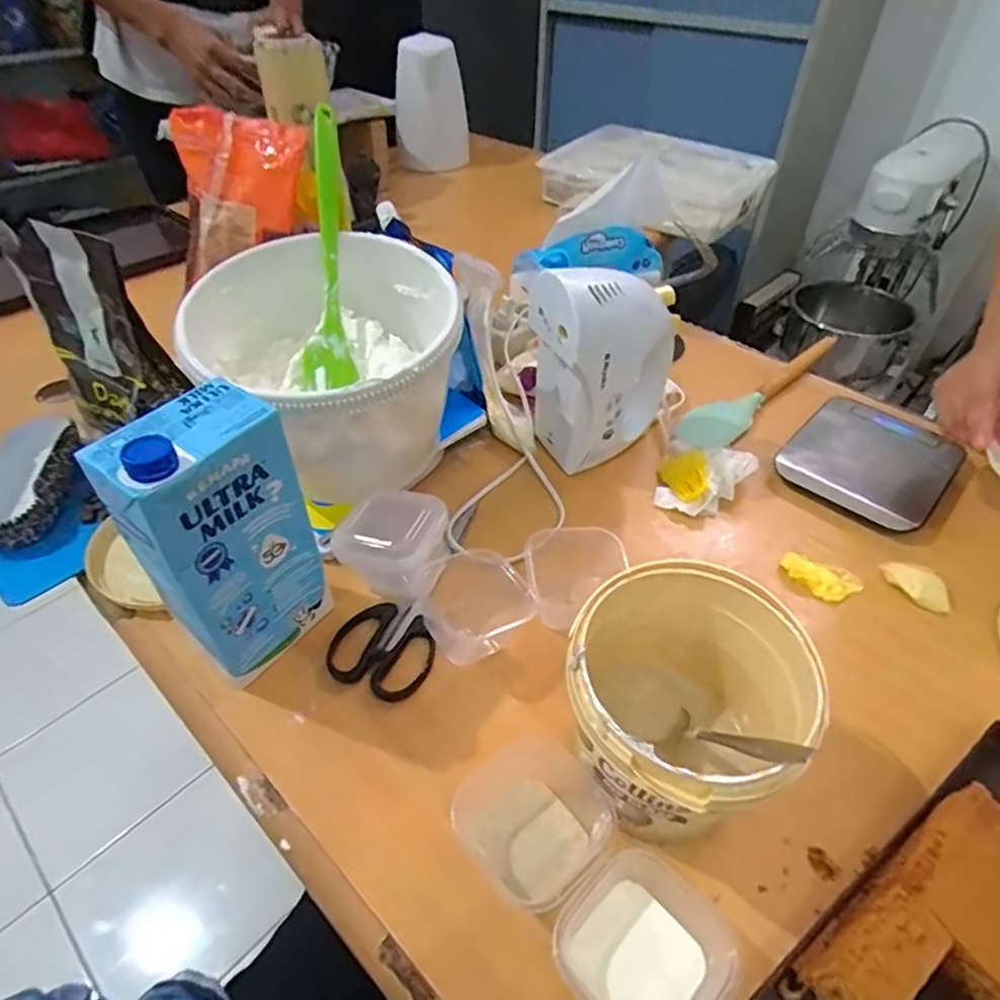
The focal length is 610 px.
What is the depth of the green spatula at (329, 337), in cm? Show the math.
Opposite edges: (325, 103), (324, 391)
Real size ≈ 24.7 cm
Size in pixels = √((325 − 324)² + (391 − 103)²) = 288 px
Depth = focal length × real size / size in pixels = 610 × 24.7 / 288 = 52.3 cm
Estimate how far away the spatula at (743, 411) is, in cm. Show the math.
Opposite edges: (673, 432), (834, 344)
Real size ≈ 21.2 cm
Size in pixels = √((834 − 673)² + (432 − 344)²) = 183 px
Depth = focal length × real size / size in pixels = 610 × 21.2 / 183 = 70.7 cm
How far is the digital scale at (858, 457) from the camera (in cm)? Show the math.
Opposite edges: (795, 431), (939, 502)
Real size ≈ 16.0 cm
Size in pixels = √((939 − 795)² + (502 − 431)²) = 161 px
Depth = focal length × real size / size in pixels = 610 × 16.0 / 161 = 60.6 cm
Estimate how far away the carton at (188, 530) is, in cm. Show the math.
Opposite edges: (158, 407), (297, 640)
Real size ≈ 17.7 cm
Size in pixels = √((297 − 158)² + (640 − 407)²) = 271 px
Depth = focal length × real size / size in pixels = 610 × 17.7 / 271 = 39.8 cm
